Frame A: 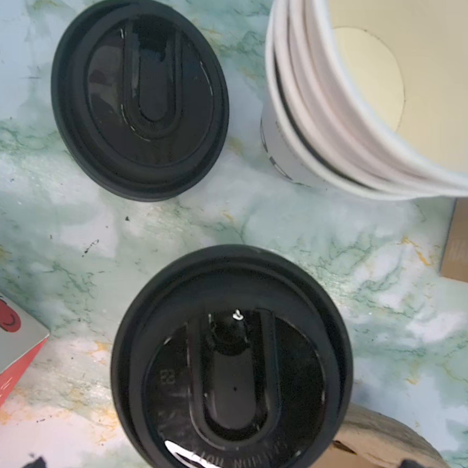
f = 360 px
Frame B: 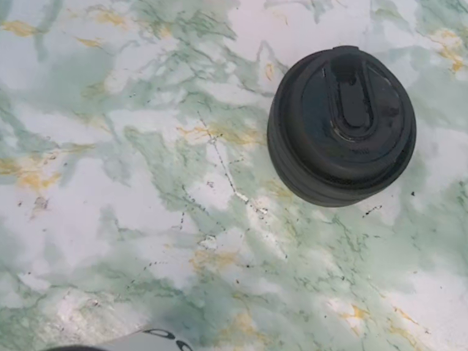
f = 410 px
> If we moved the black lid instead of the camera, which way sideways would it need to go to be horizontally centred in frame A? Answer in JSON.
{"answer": "right"}
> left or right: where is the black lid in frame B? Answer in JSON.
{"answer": "right"}
